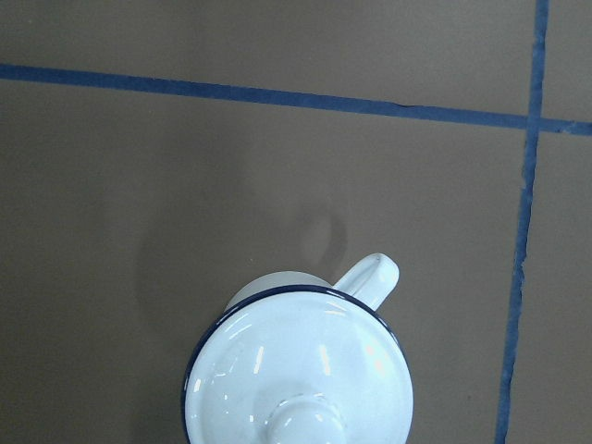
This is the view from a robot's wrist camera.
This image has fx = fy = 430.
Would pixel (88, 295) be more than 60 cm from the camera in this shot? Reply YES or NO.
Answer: NO
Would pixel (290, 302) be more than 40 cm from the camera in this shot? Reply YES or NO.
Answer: NO
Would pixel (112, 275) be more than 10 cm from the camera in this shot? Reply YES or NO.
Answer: YES
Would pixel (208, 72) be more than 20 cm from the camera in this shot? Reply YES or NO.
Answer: YES
